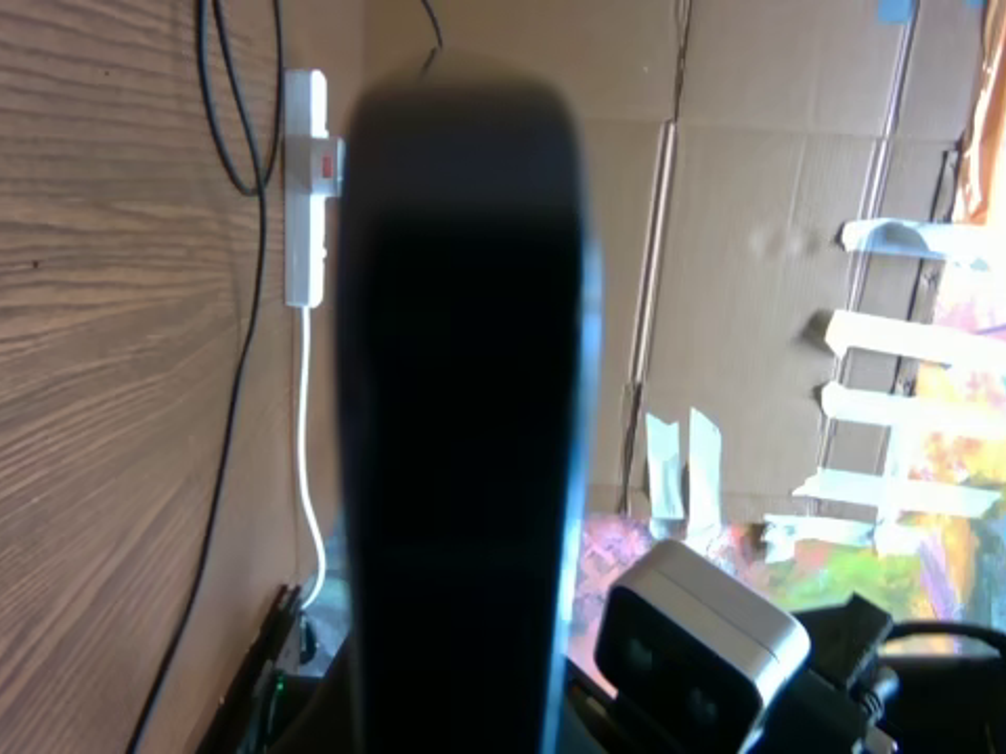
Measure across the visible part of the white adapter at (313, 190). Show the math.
Real span ~ 20.3 cm
Endpoints: (313, 70), (313, 306)
Span in the image = 306 - 70 = 236 px
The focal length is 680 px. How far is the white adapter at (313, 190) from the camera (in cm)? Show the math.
Depth = focal length * real span / span in the image = 680 * 20.3 / 236 = 58.5 cm
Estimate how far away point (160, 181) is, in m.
0.357
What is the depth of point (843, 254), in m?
1.025
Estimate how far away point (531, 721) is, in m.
0.061
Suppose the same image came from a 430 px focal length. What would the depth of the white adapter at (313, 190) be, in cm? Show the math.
Depth = focal length * real span / span in the image = 430 * 20.3 / 236 = 37.0 cm
